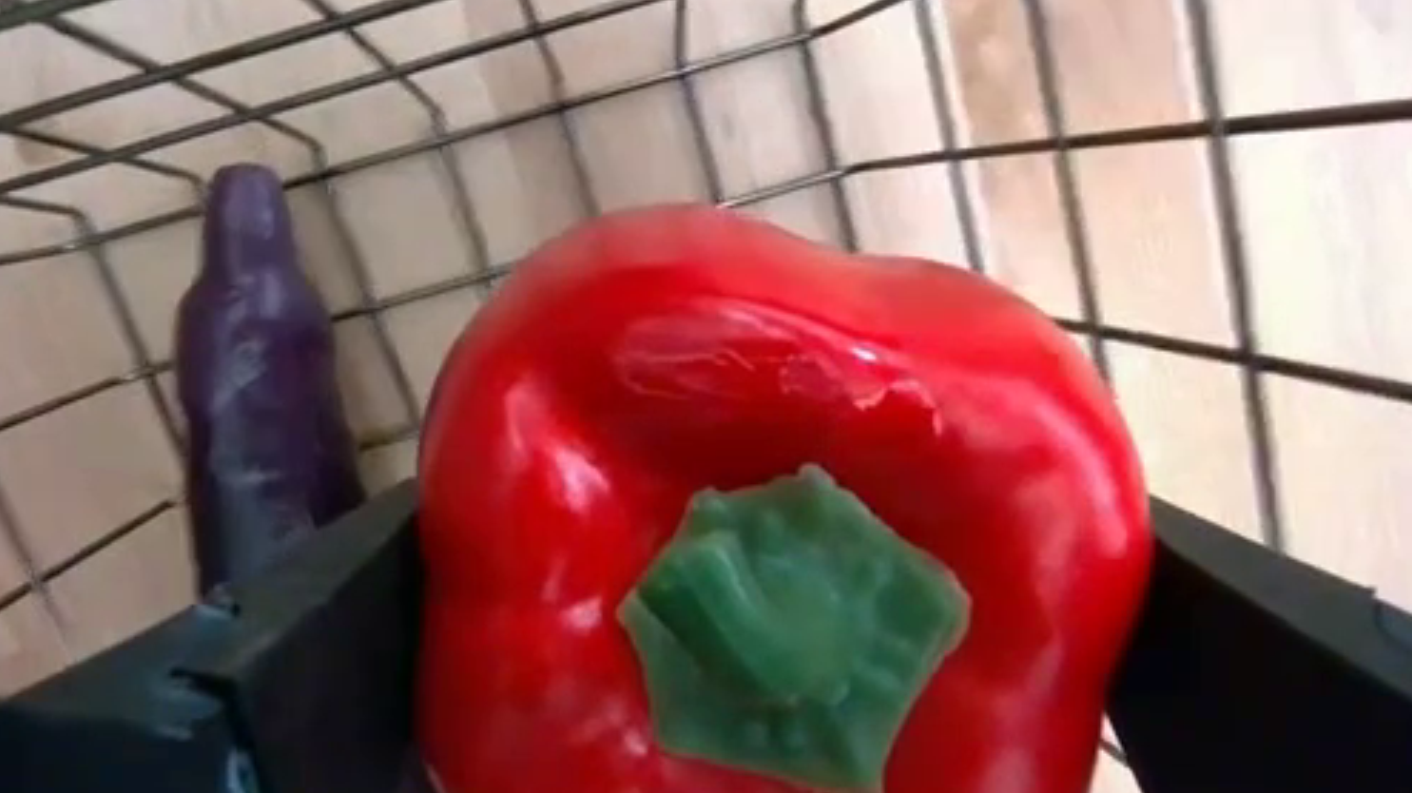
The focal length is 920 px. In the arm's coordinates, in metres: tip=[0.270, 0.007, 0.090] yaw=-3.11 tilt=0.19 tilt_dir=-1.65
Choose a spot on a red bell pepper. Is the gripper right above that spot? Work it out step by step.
Red bell pepper: at (780, 469)
Going straight down, the gripper lands at: (757, 543)
Error right in the image ~ -0.001 m
Error up in the image ~ 0.016 m
Image right, in the arm's axes = (cos(yaw), sin(yaw)) = (cos(-3.11), sin(-3.11)) = (-1.000, -0.032)
Image up, in the arm's axes = (-sin(yaw), cos(yaw)) = (0.032, -1.000)
Move = error right * image right + error up * image up = -0.001 * (-1.000, -0.032) + 0.016 * (0.032, -1.000) = (0.002, -0.016) m
Target = tip + move = (0.270, 0.007) + (0.002, -0.016) = (0.272, -0.009) m
Length of the move = sqrt(0.002**2 + (-0.016)**2) = 0.016 m
Lined up (within 0.02 m)? 0.016 < 0.02, so yes
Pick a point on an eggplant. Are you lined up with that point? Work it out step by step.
Eggplant: at (275, 472)
Going straight down, the gripper lands at: (757, 543)
Error right in the image ~ -0.081 m
Error up in the image ~ -0.006 m, ignoring height (the point only appears above the landing spot because of the viewpoint)
Image right, in the arm's axes = (cos(yaw), sin(yaw)) = (cos(-3.11), sin(-3.11)) = (-1.000, -0.032)
Image up, in the arm's axes = (-sin(yaw), cos(yaw)) = (0.032, -1.000)
Move = error right * image right + error up * image up = -0.081 * (-1.000, -0.032) + (-0.006) * (0.032, -1.000) = (0.081, 0.009) m
Target = tip + move = (0.270, 0.007) + (0.081, 0.009) = (0.351, 0.016) m
Length of the move = sqrt(0.081**2 + 0.009**2) = 0.081 m
Lined up (within 0.02 m)? 0.081 >= 0.02, so no
